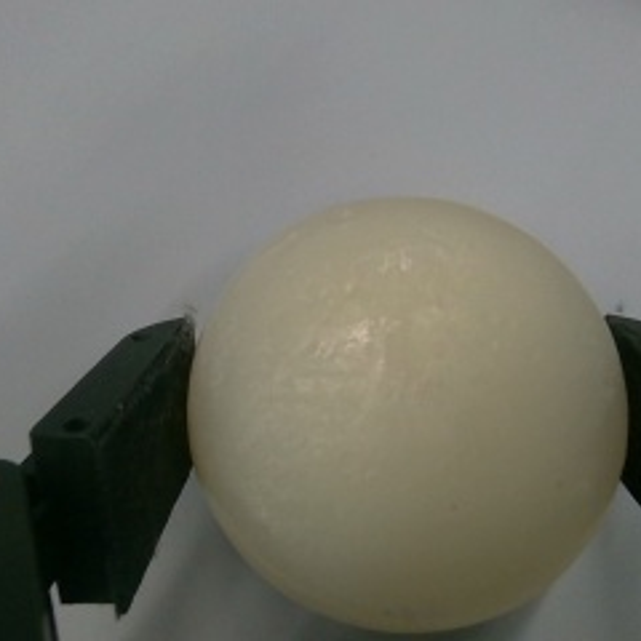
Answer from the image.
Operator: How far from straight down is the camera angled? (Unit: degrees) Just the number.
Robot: 21
